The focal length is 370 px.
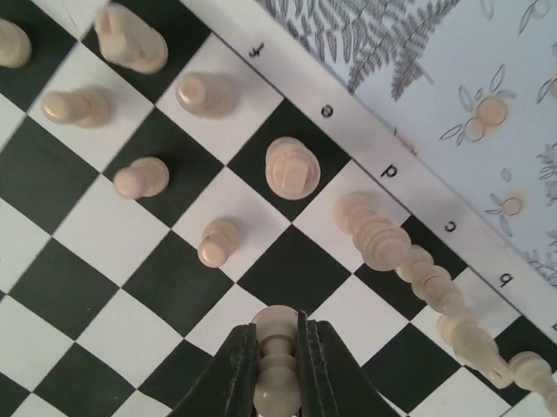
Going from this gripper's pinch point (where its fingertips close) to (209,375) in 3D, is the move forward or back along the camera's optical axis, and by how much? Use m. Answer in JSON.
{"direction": "back", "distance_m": 0.029}

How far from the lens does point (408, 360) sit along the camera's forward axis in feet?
0.587

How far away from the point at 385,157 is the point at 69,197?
135 mm

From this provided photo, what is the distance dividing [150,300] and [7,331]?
70 millimetres

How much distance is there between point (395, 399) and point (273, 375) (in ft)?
0.434

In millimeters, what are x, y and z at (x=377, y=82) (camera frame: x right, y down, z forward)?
(40, -51, 151)

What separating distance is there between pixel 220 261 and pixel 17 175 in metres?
0.096

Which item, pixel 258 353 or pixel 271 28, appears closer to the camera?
pixel 258 353

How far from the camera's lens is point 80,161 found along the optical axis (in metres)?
0.155

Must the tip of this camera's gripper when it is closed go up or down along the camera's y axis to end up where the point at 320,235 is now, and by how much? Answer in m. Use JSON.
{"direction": "up", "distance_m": 0.023}

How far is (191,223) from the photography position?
0.530 feet

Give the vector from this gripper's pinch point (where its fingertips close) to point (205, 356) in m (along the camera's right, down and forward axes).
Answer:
(-0.036, 0.036, 0.081)

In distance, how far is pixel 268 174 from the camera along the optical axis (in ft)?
0.376

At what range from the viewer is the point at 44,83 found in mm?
148

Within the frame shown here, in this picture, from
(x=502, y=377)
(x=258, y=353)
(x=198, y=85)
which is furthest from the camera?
(x=502, y=377)

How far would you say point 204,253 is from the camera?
13.7 cm

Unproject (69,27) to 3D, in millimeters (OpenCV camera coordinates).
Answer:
(-81, -70, 144)

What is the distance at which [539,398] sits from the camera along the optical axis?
0.185 metres

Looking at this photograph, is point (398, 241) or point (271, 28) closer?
point (398, 241)

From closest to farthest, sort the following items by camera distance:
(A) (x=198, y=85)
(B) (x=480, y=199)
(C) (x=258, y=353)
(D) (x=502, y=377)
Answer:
(C) (x=258, y=353), (A) (x=198, y=85), (D) (x=502, y=377), (B) (x=480, y=199)

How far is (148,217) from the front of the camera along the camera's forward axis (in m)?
0.161

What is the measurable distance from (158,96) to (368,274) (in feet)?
0.385

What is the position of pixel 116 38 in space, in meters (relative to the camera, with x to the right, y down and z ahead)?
(-0.049, -0.051, 0.111)

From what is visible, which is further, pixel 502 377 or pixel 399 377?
pixel 399 377

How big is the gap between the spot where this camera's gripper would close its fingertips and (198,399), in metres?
0.040

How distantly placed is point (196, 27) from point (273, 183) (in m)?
0.077

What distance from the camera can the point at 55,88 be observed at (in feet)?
0.487
